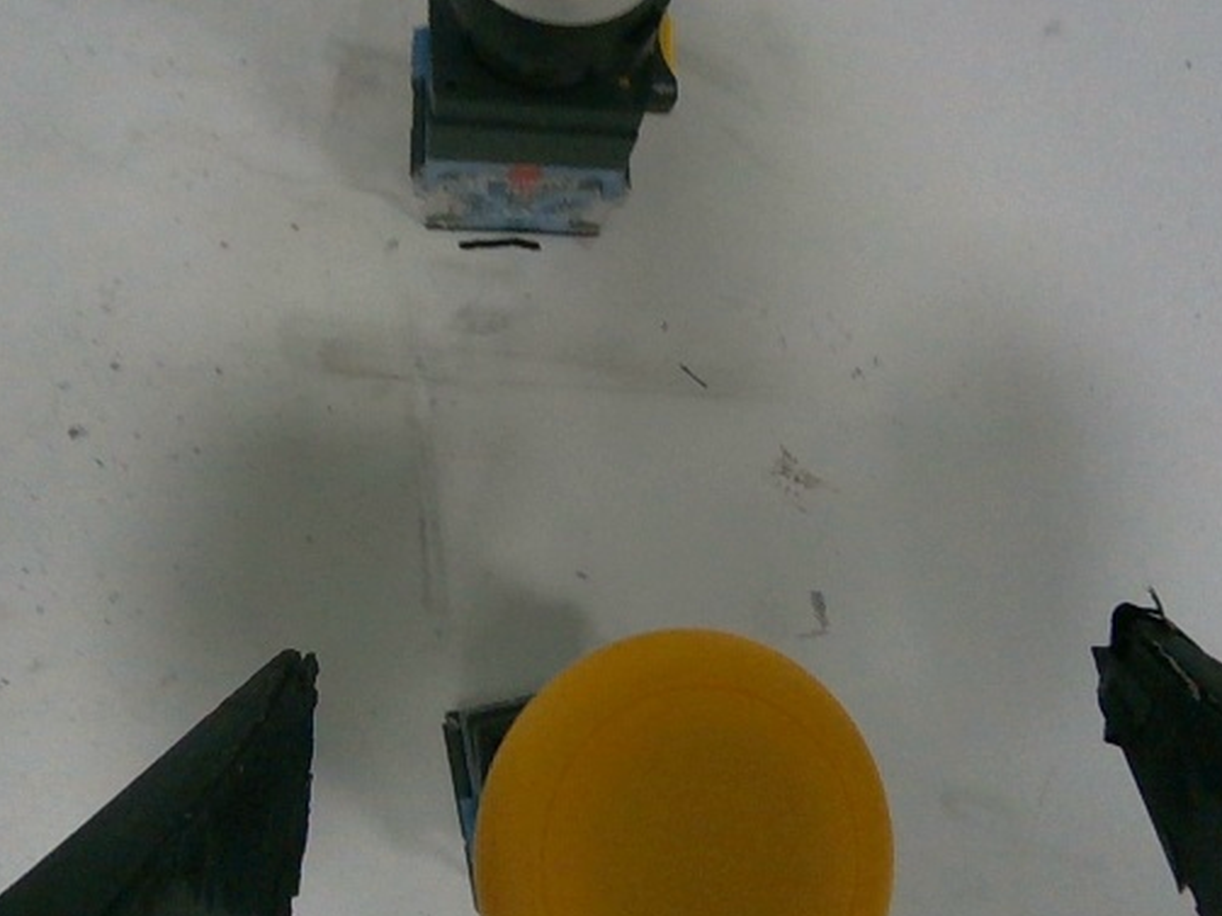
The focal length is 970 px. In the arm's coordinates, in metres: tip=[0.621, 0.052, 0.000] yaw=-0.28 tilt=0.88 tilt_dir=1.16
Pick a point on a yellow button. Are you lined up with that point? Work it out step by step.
Yellow button: at (683, 822)
Going straight down, the gripper lands at: (670, 653)
Error right in the image ≈ -0.002 m
Error up in the image ≈ -0.016 m
Image right, in the arm's axes = (cos(yaw), sin(yaw)) = (cos(-0.28), sin(-0.28)) = (0.961, -0.276)
Image up, in the arm's axes = (-sin(yaw), cos(yaw)) = (0.276, 0.961)
Move = error right · image right + error up · image up = -0.002 · (0.961, -0.276) + (-0.016) · (0.276, 0.961) = (-0.006, -0.015) m
Goal = tip + move = (0.621, 0.052) + (-0.006, -0.015) = (0.615, 0.037) m
Length of the move = √((-0.006)² + (-0.015)²) = 0.016 m
Lined up (within 0.02 m)? 0.016 < 0.02, so yes
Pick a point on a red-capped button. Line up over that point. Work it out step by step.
Red-capped button: at (555, 15)
Going straight down, the gripper lands at: (670, 653)
Error right in the image ≈ -0.014 m
Error up in the image ≈ 0.082 m
Image right, in the arm's axes = (cos(yaw), sin(yaw)) = (cos(-0.28), sin(-0.28)) = (0.961, -0.276)
Image up, in the arm's axes = (-sin(yaw), cos(yaw)) = (0.276, 0.961)
Move = error right · image right + error up · image up = -0.014 · (0.961, -0.276) + 0.082 · (0.276, 0.961) = (0.009, 0.083) m
Goal = tip + move = (0.621, 0.052) + (0.009, 0.083) = (0.630, 0.135) m
Length of the move = √(0.009² + 0.083²) = 0.083 m
Lined up already (within 0.02 m)? 0.083 ≥ 0.02, so no
